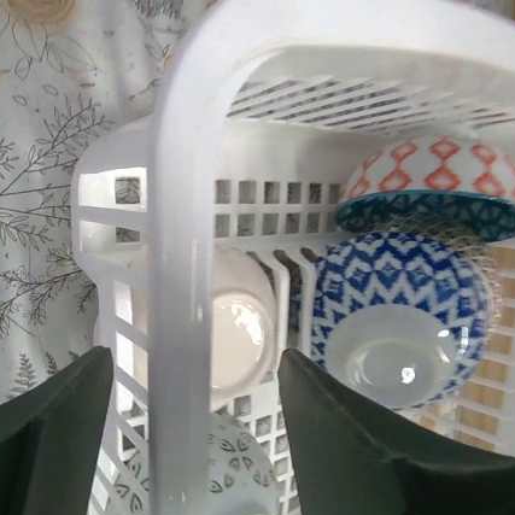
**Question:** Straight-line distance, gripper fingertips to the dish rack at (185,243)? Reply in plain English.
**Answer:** The dish rack at (185,243) sits 5.2 cm from the gripper's fingertips.

